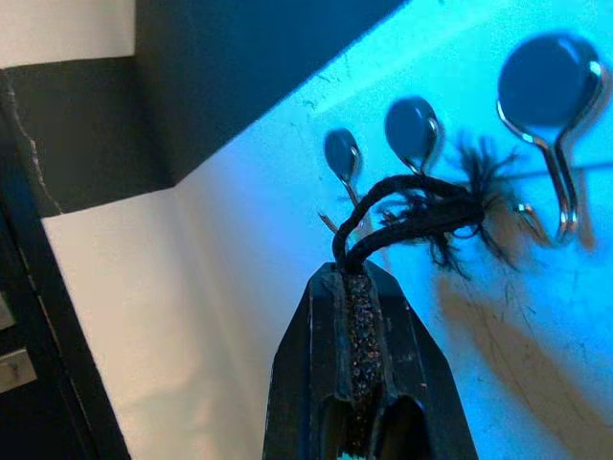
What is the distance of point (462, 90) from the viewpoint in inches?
3.98

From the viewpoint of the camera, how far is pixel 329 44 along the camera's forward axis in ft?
0.490

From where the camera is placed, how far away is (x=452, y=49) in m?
0.102

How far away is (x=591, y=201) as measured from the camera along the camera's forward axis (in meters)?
0.082

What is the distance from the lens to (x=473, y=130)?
10.0 centimetres

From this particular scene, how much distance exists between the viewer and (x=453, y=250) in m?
0.115

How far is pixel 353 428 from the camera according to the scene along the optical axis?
0.069 meters

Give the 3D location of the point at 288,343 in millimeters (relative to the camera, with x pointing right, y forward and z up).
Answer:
(-4, 78, -24)

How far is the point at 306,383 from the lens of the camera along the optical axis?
0.227ft

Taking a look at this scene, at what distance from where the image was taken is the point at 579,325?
0.297ft

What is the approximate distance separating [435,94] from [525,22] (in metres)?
0.028

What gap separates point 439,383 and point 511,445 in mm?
68

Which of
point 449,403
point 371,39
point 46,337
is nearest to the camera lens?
point 449,403

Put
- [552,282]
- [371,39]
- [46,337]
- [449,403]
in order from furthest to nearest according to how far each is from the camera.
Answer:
[46,337]
[371,39]
[552,282]
[449,403]

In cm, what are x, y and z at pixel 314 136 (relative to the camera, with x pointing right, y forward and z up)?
(0.4, 17.3, 4.0)

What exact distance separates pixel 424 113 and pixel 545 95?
3.5cm

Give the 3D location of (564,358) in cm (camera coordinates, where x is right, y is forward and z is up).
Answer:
(6.4, 9.5, -3.3)

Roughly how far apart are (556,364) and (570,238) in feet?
0.112

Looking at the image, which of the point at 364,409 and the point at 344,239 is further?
the point at 344,239

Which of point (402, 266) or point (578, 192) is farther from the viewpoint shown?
point (402, 266)

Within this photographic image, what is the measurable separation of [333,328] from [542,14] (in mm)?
79

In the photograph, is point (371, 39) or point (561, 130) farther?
point (371, 39)

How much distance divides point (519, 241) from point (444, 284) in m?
0.031
